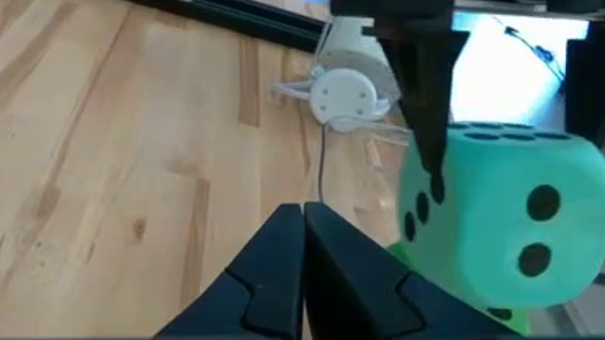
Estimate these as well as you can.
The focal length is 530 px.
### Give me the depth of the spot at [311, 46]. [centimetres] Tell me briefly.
The distance between the lens and the spot at [311, 46] is 69.9 cm.

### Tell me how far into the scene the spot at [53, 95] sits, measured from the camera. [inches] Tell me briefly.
The spot at [53, 95] sits 17.8 in from the camera.

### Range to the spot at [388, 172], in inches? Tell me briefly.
In this image, the depth of the spot at [388, 172] is roughly 21.6 in.

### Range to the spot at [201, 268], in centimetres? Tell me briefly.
In this image, the depth of the spot at [201, 268] is roughly 37.0 cm.

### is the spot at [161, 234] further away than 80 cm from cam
no

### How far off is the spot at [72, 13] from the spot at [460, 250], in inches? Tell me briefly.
Going straight from the spot at [460, 250] to the spot at [72, 13] covers 19.7 in.

